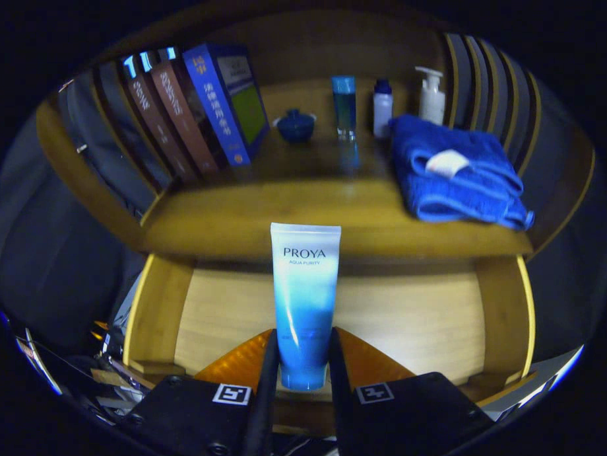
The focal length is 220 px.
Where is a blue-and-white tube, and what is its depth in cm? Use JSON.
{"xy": [304, 297], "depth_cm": 12.7}
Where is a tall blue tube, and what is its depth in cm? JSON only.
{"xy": [344, 106], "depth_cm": 25.7}
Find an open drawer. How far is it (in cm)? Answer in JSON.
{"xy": [406, 318], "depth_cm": 25.0}
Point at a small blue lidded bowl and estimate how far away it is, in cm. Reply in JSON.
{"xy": [295, 126], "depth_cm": 29.4}
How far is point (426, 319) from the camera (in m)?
0.25
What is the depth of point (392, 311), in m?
0.26
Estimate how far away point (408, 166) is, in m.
0.18
